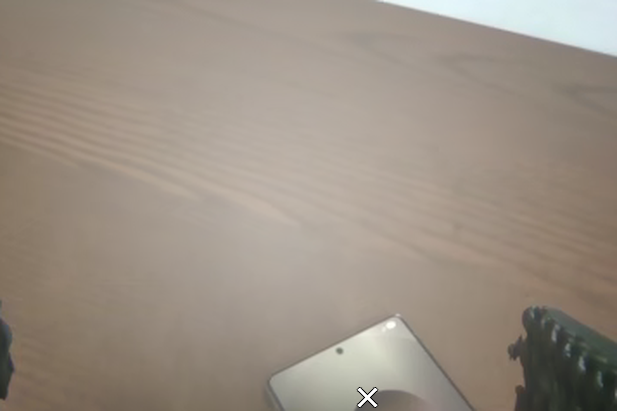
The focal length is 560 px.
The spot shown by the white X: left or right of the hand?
right
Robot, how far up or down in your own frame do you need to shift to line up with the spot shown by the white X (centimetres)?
13.6 down
